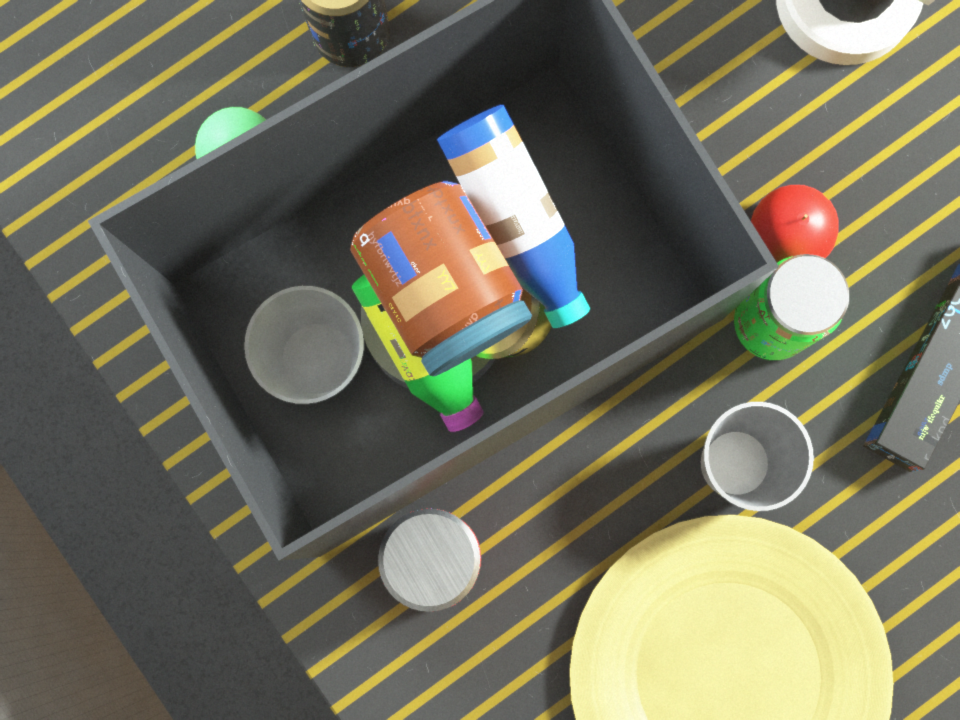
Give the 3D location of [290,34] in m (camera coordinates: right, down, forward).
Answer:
(-0.160, -0.275, 1.161)

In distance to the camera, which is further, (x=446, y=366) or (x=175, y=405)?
(x=175, y=405)

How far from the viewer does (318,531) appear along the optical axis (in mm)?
887

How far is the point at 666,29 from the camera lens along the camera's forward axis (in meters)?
1.159

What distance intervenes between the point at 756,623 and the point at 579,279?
0.310 meters

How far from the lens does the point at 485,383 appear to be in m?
1.118

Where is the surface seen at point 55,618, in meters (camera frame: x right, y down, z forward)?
(-0.480, 0.292, 1.553)

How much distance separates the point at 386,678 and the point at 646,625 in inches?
8.29

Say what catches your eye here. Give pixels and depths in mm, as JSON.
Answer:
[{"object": "cup", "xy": [304, 344], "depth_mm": 1119}]

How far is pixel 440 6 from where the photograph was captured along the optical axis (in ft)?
3.816

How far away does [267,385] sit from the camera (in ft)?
3.397

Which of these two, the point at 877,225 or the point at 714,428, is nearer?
the point at 714,428

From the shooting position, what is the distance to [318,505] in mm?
1106

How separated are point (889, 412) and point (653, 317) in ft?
0.659

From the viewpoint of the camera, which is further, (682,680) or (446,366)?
(682,680)

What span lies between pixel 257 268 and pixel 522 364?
232 mm

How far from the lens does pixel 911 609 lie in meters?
1.095

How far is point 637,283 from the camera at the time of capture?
1128 mm
